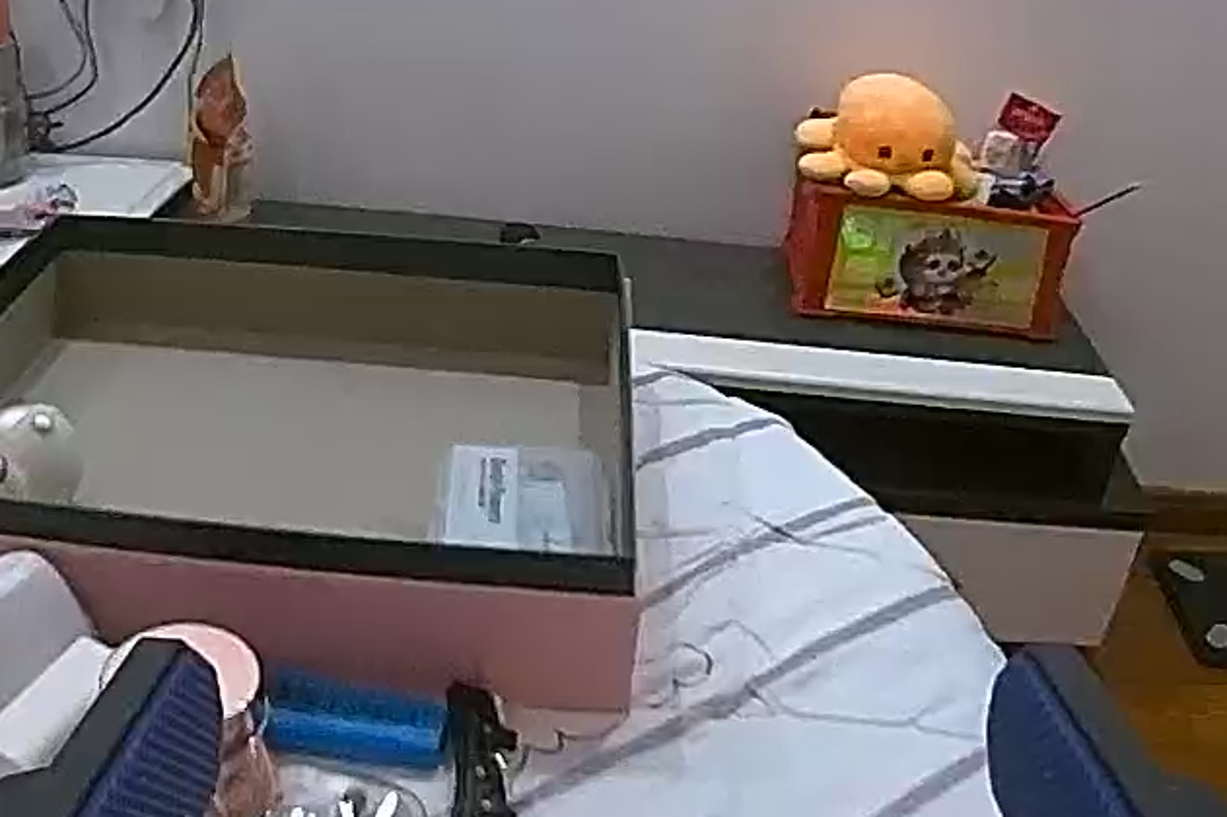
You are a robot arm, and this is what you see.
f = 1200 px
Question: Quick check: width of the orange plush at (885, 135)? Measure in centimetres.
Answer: Approximately 18.5cm.

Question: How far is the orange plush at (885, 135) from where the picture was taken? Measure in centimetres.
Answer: About 129.9cm from the camera.

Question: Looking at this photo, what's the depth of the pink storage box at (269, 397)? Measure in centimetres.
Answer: 51.3cm.

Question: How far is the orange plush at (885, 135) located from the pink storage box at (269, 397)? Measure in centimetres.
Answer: Straight line: 95.0cm.

